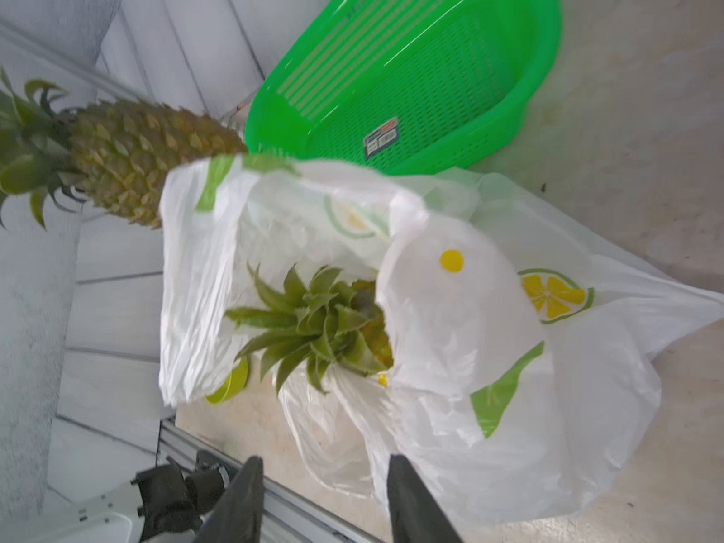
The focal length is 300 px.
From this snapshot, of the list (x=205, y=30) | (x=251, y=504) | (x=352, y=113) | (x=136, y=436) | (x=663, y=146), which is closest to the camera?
(x=251, y=504)

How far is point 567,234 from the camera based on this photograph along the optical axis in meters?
0.28

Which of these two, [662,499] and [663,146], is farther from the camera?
[663,146]

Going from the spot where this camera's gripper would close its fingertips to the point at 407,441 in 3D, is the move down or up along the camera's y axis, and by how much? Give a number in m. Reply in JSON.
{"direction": "down", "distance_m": 0.037}

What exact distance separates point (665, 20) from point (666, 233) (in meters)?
0.15

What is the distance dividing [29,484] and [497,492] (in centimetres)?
81.5

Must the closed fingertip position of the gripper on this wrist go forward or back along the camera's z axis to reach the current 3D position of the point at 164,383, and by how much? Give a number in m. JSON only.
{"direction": "forward", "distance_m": 0.052}

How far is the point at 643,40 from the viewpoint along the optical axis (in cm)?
27.9

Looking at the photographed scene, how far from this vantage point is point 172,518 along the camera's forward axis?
392mm

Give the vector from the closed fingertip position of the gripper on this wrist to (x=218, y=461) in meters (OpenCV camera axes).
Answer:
(-0.259, 0.274, 0.430)

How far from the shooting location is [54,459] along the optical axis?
518 millimetres

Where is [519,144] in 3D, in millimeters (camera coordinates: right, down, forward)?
(148, -113, 319)

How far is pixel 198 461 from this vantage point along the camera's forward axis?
55.4 cm

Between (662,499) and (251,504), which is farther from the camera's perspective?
(662,499)

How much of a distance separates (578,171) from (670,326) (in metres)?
0.13

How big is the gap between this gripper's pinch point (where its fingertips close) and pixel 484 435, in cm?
11.1

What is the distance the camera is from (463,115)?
0.35 meters

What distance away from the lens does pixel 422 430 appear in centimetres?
17.2

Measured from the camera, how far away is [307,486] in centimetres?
40.6

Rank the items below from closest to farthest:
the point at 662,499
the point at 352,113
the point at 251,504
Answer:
the point at 251,504
the point at 662,499
the point at 352,113

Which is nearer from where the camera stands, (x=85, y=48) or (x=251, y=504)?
(x=251, y=504)

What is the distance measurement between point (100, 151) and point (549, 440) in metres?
0.34

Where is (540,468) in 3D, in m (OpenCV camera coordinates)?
(0.098, 0.103, 0.177)

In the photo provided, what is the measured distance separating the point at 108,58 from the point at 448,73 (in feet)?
2.29

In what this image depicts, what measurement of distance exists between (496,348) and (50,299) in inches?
31.31

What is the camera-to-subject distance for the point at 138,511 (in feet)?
1.22

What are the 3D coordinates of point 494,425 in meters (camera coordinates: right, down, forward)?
(0.070, 0.078, 0.169)
